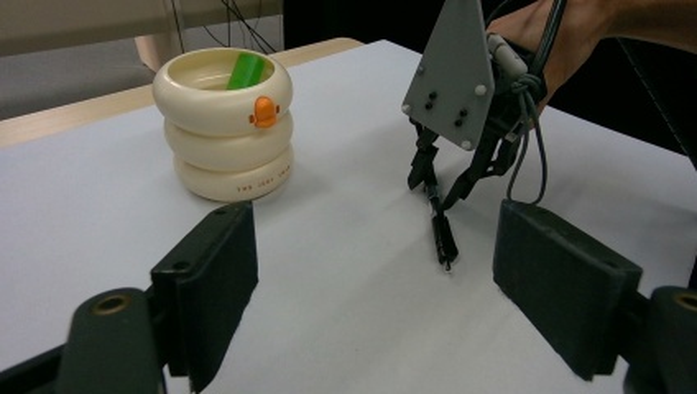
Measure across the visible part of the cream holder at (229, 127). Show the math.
Physical span ≈ 9.4 cm
Edges: (165, 124), (291, 124)
Span in the image = 291 - 165 = 126 px
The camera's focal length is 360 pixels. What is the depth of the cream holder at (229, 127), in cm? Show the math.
Depth = focal length × physical span / span in the image = 360 × 9.4 / 126 = 26.9 cm
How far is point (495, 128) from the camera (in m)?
0.25
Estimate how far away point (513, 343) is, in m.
0.23
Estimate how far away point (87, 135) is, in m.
0.36
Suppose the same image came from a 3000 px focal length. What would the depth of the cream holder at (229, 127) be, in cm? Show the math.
Depth = focal length × physical span / span in the image = 3000 × 9.4 / 126 = 223.8 cm
